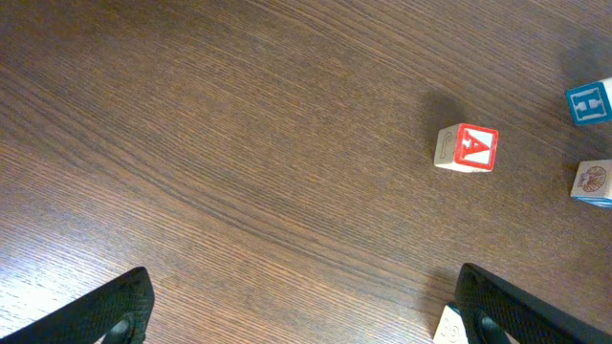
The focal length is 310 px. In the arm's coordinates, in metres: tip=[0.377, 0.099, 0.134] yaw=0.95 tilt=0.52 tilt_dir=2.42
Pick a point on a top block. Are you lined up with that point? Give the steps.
Top block: pixel (589, 100)
Where the gripper would land: (294, 227)
Gap right in the picture ≈ 0.229 m
Gap up in the picture ≈ 0.101 m
Picture right, in the arm's axes = (cos(yaw), sin(yaw)) = (cos(0.95), sin(0.95)) = (0.582, 0.813)
Picture up, in the arm's axes = (-sin(yaw), cos(yaw)) = (-0.813, 0.582)
Move = gap right × picture right + gap up × picture up = 0.229 × (0.582, 0.813) + 0.101 × (-0.813, 0.582) = (0.051, 0.245) m
Goal = tip + move = (0.377, 0.099) + (0.051, 0.245) = (0.428, 0.344) m
Length of the move = √(0.051² + 0.245²) = 0.250 m
Lined up (within 0.02 m)? 0.250 ≥ 0.02, so no
